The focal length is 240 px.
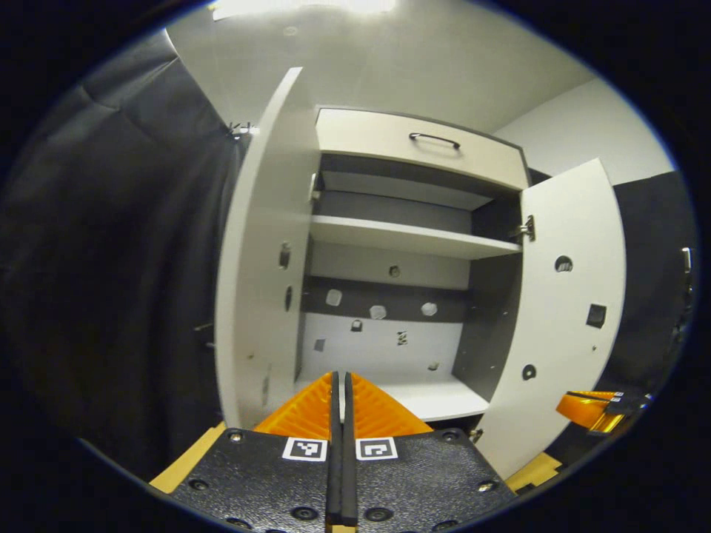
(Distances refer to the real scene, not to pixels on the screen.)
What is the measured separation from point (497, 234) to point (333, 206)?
47.2 centimetres

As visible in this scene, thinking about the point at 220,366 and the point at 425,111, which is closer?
the point at 220,366

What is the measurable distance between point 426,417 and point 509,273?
42.6 cm

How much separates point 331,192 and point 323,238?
0.652 feet

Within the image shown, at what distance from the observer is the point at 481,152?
43.7 centimetres

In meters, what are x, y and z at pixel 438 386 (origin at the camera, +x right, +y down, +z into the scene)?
(0.248, 0.396, 0.578)

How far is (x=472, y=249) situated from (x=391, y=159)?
0.292m

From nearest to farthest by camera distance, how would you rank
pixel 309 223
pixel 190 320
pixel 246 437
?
pixel 246 437 → pixel 309 223 → pixel 190 320

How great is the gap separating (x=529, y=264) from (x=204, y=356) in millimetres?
1067

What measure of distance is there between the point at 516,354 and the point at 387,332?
380mm

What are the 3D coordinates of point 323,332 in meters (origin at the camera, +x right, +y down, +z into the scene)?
(-0.093, 0.220, 0.661)

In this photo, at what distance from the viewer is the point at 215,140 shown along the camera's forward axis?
663 mm

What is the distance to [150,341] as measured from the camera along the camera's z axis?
43.9 cm

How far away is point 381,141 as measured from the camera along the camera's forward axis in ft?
1.373

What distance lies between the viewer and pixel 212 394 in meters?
0.717

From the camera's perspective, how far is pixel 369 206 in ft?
2.241

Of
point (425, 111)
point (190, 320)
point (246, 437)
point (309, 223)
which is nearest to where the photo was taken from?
point (246, 437)

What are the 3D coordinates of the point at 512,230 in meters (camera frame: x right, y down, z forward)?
(0.379, -0.098, 0.473)

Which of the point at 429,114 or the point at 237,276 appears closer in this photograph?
the point at 237,276

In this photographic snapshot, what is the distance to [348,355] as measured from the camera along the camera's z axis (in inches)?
25.97

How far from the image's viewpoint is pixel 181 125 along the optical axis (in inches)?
16.86

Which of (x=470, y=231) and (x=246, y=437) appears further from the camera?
(x=470, y=231)

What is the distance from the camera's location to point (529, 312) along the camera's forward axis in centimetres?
37.8
